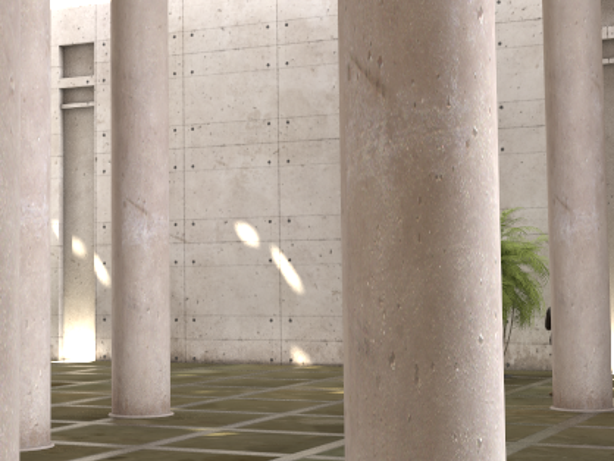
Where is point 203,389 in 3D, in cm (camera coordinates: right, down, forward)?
(-172, 264, 2165)

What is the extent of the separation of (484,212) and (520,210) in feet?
64.3

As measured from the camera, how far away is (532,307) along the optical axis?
25.6 m

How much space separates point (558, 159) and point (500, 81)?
816 cm

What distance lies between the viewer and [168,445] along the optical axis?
14390mm

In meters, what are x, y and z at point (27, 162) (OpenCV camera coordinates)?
(-3.07, -0.75, 14.14)

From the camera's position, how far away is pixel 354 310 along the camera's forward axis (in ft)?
21.2

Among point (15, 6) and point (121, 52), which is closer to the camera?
point (15, 6)

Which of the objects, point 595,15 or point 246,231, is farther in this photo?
point 246,231

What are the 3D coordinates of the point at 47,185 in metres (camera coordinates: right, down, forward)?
(-2.89, -0.50, 14.39)

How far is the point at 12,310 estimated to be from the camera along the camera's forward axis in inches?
191

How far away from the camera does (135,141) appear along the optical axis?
17.5 meters

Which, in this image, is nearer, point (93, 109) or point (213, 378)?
point (213, 378)

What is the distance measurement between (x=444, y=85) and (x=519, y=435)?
376 inches

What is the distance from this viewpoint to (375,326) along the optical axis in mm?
6342

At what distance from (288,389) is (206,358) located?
23.6 ft

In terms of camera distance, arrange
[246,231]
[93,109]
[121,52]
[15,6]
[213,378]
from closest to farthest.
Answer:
[15,6] → [121,52] → [213,378] → [246,231] → [93,109]

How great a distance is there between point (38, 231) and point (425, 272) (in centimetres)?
870

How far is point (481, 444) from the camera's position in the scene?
249 inches

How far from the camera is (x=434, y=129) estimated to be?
629 cm

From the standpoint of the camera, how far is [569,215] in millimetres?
17929

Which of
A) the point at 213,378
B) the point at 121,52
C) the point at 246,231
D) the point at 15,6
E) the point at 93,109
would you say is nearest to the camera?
the point at 15,6

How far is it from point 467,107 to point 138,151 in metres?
11.5
